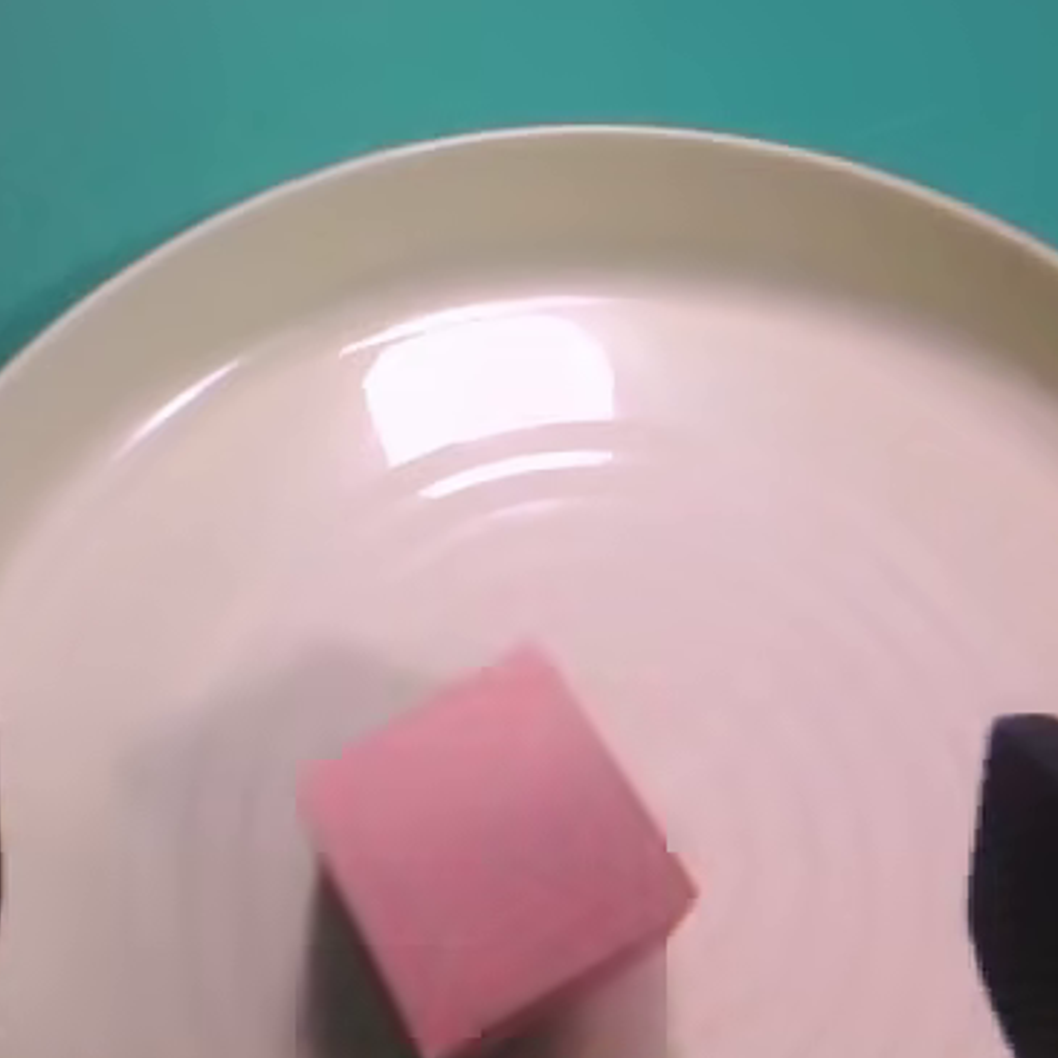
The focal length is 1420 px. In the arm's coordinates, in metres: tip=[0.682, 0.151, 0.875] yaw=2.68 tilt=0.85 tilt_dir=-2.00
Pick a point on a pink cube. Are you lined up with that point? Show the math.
Pink cube: at (491, 850)
Spot straight below the gripper: (480, 739)
Error right in the picture ≈ 0.001 m
Error up in the picture ≈ -0.011 m
Picture right, in the arm's axes = (cos(yaw), sin(yaw)) = (cos(2.68), sin(2.68)) = (-0.895, 0.445)
Picture up, in the arm's axes = (-sin(yaw), cos(yaw)) = (-0.445, -0.895)
Move = error right × picture right + error up × picture up = 0.001 × (-0.895, 0.445) + (-0.011) × (-0.445, -0.895) = (0.004, 0.010) m
New position = tip + move = (0.682, 0.151) + (0.004, 0.010) = (0.686, 0.161) m
Length of the move = √(0.004² + 0.010²) = 0.011 m
Lined up (within 0.02 m)? 0.011 < 0.02, so yes
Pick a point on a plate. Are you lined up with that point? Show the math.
Plate: at (862, 320)
Spot straight below the gripper: (480, 739)
Error right in the picture ≈ 0.056 m
Error up in the picture ≈ 0.066 m
Picture right, in the arm's axes = (cos(yaw), sin(yaw)) = (cos(2.68), sin(2.68)) = (-0.895, 0.445)
Picture up, in the arm's axes = (-sin(yaw), cos(yaw)) = (-0.445, -0.895)
Move = error right × picture right + error up × picture up = 0.056 × (-0.895, 0.445) + 0.066 × (-0.445, -0.895) = (-0.079, -0.034) m
New position = tip + move = (0.682, 0.151) + (-0.079, -0.034) = (0.603, 0.117) m
Length of the move = √((-0.079)² + (-0.034)²) = 0.086 m
Lined up (within 0.02 m)? 0.086 ≥ 0.02, so no
